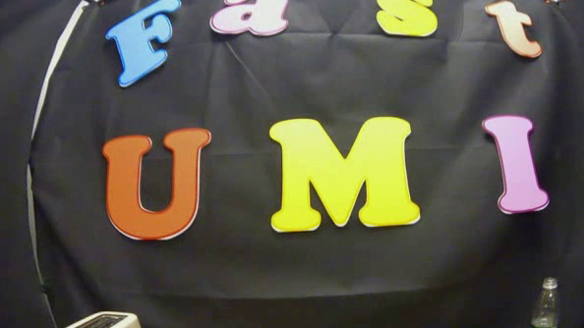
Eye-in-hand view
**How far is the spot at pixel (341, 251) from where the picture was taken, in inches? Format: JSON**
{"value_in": 24.4}

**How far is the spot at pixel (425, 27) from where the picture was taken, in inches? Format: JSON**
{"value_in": 30.0}

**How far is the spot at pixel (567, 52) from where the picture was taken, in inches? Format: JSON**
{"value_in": 26.2}

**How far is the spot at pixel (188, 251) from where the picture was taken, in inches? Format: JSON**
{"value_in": 25.7}

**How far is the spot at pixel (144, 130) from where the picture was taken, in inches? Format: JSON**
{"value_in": 29.2}

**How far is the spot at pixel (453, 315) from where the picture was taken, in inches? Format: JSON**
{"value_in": 21.3}

